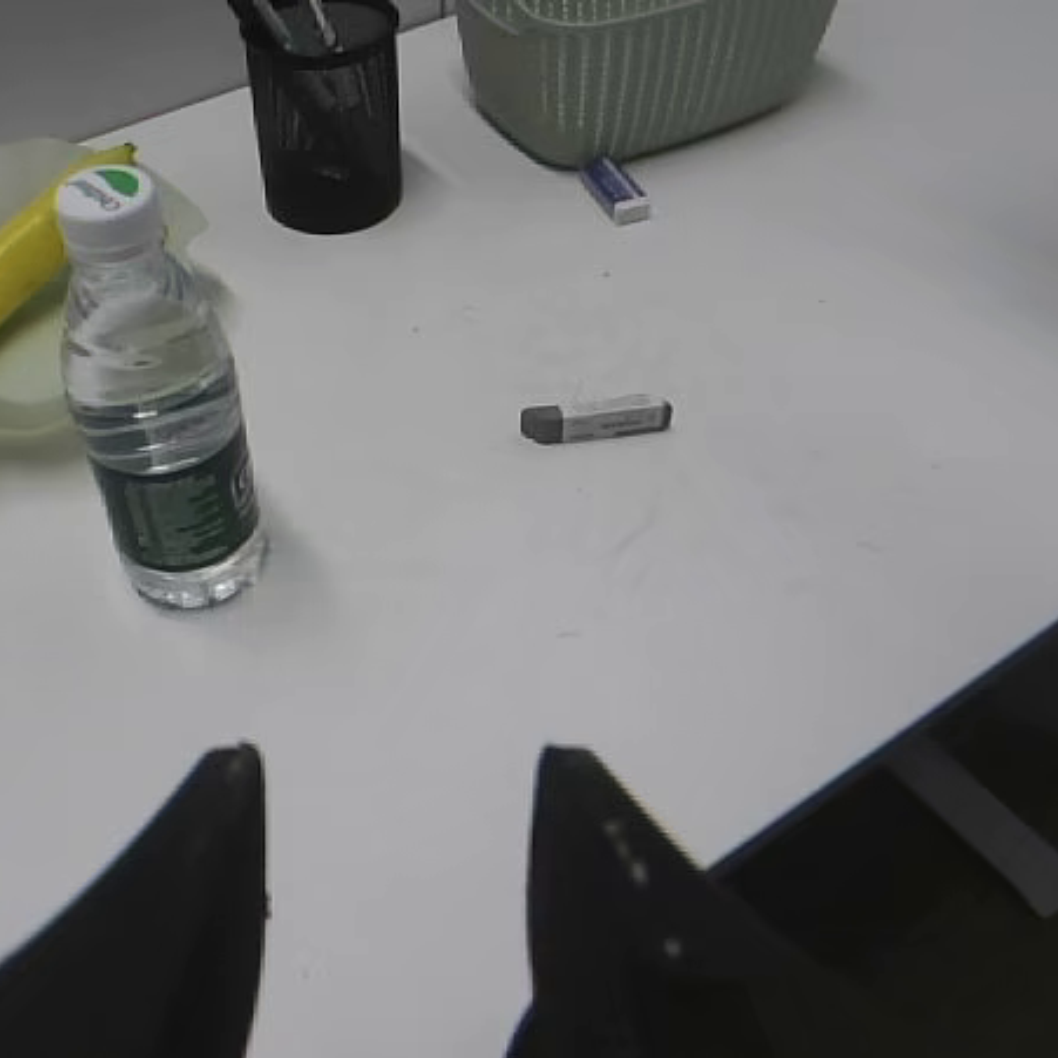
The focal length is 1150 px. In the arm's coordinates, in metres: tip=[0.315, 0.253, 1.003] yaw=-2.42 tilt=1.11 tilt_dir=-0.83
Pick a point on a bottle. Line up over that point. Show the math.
Bottle: pixel (146, 362)
Going straight down, the gripper lands: below the image
Offset right in the image ≈ -0.081 m
Offset up in the image ≈ 0.230 m
Image right, in the arm's axes = (cos(yaw), sin(yaw)) = (cos(-2.42), sin(-2.42)) = (-0.751, -0.661)
Image up, in the arm's axes = (-sin(yaw), cos(yaw)) = (0.661, -0.751)
Move = offset right × image right + offset up × image up = -0.081 × (-0.751, -0.661) + 0.230 × (0.661, -0.751) = (0.213, -0.119) m
New position = tip + move = (0.315, 0.253) + (0.213, -0.119) = (0.528, 0.134) m
Distance to move = √(0.213² + (-0.119)²) = 0.244 m
Lined up to begin with (within 0.02 m)? 0.244 ≥ 0.02, so no
